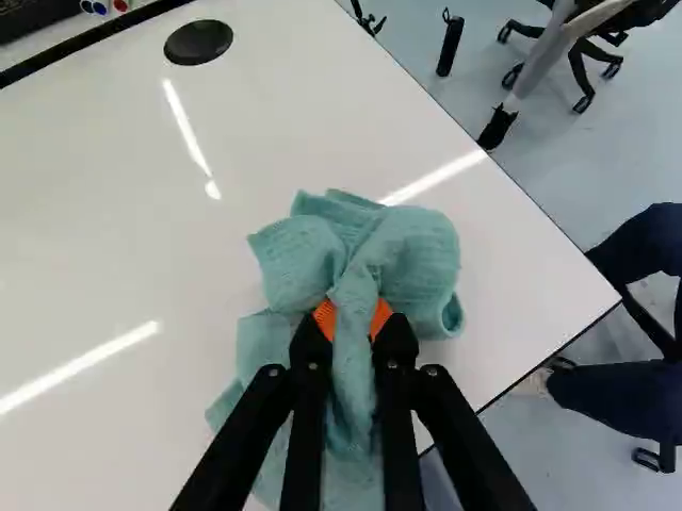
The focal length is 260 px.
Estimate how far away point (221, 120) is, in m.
0.28
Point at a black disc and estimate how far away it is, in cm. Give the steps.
Position in the image: (198, 44)
Endpoints: (167, 58), (229, 27)
Apparent size = sqrt((229 - 167)^2 + (58 - 27)^2) = 69 px
Physical size: about 8.9 cm
Distance from the camera = focal length * physical size / apparent size = 260 * 8.9 / 69 = 33.5 cm
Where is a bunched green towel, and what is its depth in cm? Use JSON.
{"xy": [416, 257], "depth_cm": 14.4}
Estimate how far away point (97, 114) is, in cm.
28.3
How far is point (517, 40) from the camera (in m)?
1.50
